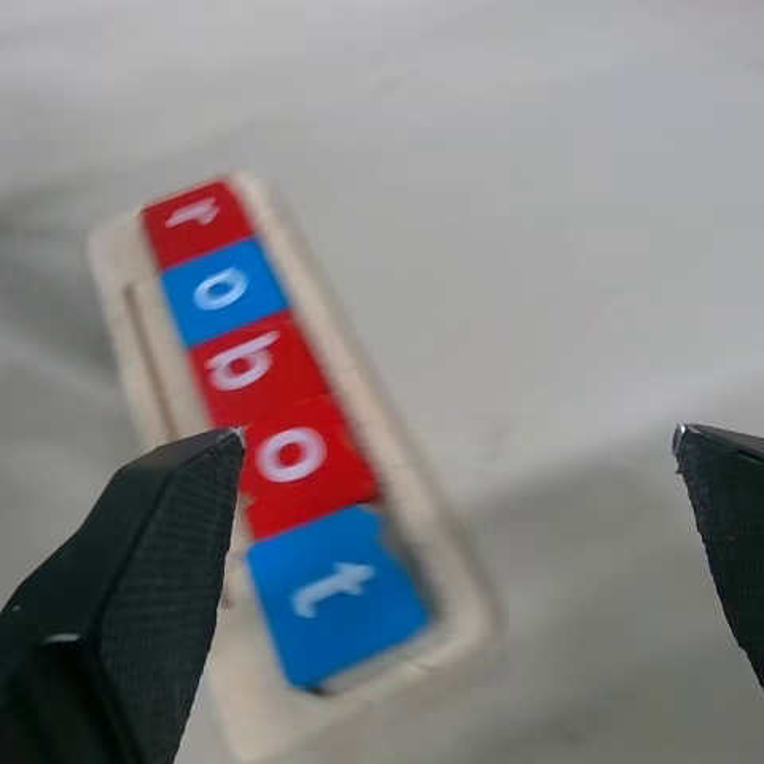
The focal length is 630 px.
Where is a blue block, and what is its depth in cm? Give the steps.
Location: (338, 597)
Edge pixels: (308, 523), (362, 659)
Size in pixels = sqrt((362 - 308)**2 + (659 - 523)**2) = 146 px
Physical size ~ 3.1 cm
Depth = focal length * physical size / size in pixels = 630 * 3.1 / 146 = 13.4 cm
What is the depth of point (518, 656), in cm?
13.2
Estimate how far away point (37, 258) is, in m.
0.207
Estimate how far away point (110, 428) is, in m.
0.171
